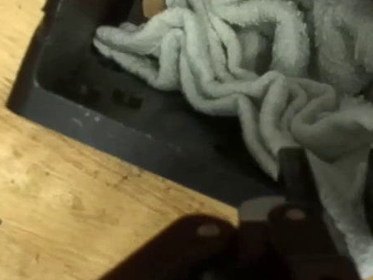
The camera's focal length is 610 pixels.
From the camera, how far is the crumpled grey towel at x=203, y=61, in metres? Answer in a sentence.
From where the picture was taken, the crumpled grey towel at x=203, y=61 is about 0.221 m away.

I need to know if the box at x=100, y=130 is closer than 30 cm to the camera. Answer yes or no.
Yes.

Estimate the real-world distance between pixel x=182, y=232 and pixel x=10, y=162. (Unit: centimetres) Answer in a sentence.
The direct distance between pixel x=182, y=232 and pixel x=10, y=162 works out to 22.0 cm.

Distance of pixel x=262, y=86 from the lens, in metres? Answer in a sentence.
The camera is separated from pixel x=262, y=86 by 0.208 m.

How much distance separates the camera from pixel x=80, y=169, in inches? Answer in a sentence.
Along the camera's viewing axis, pixel x=80, y=169 is 12.6 in out.

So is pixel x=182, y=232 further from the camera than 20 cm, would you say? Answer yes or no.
No.

